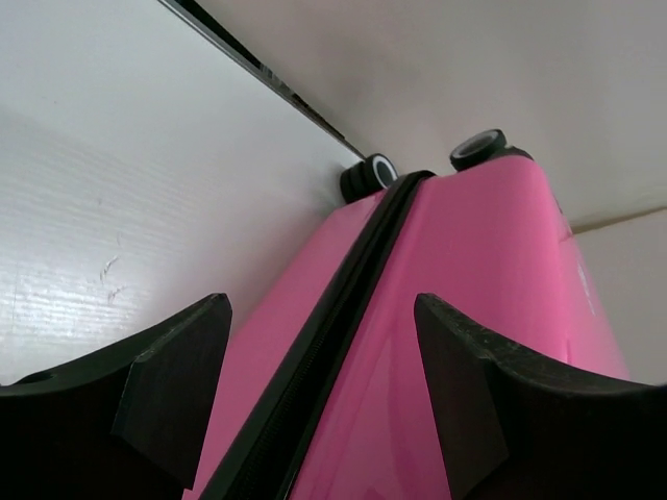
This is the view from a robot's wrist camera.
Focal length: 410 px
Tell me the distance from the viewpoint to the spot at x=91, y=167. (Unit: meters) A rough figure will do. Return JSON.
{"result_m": 0.25}
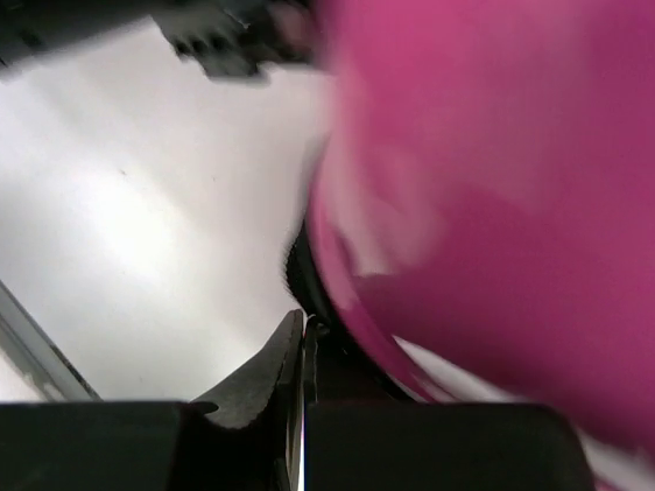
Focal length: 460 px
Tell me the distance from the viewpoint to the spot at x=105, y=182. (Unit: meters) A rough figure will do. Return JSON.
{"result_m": 0.25}
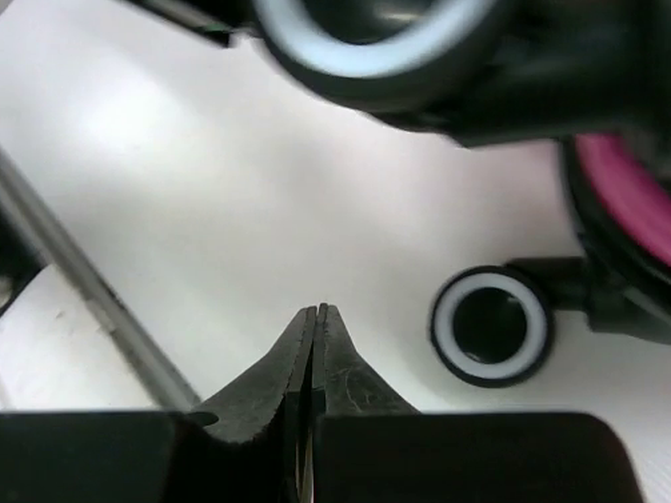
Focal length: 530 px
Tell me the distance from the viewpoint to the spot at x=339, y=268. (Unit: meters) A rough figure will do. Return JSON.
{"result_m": 0.32}
